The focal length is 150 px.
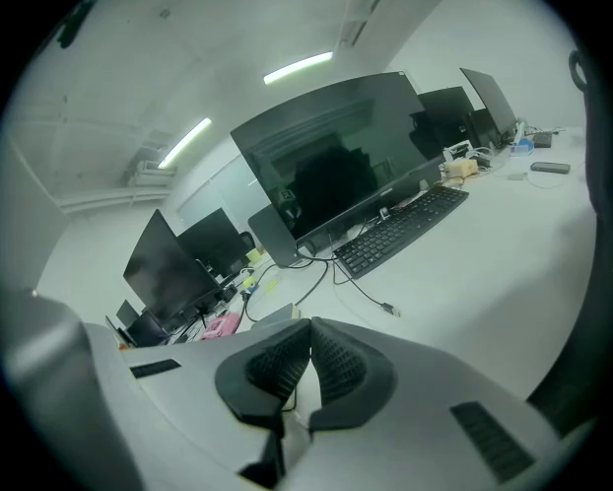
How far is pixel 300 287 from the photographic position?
0.438 meters

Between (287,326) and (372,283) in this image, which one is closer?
(287,326)

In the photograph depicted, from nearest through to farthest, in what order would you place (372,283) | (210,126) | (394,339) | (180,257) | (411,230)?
(394,339), (372,283), (411,230), (180,257), (210,126)

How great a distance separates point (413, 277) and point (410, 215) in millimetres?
221

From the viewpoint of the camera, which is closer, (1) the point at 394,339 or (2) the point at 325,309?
(1) the point at 394,339

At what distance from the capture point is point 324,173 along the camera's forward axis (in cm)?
38.1

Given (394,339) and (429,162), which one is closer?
(394,339)

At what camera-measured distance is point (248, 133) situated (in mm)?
333

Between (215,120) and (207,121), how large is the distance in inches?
38.56

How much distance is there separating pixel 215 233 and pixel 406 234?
3.600 feet

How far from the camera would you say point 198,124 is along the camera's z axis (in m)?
1.800

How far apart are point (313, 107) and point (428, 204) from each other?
42.8 centimetres

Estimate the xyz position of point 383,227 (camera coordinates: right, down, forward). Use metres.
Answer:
(0.219, -0.052, 0.394)

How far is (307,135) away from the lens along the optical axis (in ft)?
1.143

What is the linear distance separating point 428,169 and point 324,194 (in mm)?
391

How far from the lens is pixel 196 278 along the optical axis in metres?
0.482

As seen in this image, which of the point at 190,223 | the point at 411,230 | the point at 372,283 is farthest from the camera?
the point at 190,223

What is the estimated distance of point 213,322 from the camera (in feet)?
1.484

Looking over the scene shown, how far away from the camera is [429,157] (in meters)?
0.385

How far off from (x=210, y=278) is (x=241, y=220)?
2.983 m

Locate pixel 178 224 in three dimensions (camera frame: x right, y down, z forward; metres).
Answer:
(-3.252, -0.532, 3.141)

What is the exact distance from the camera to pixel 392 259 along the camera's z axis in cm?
30.8

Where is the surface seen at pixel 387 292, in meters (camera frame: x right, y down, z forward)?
(0.147, 0.085, 0.245)
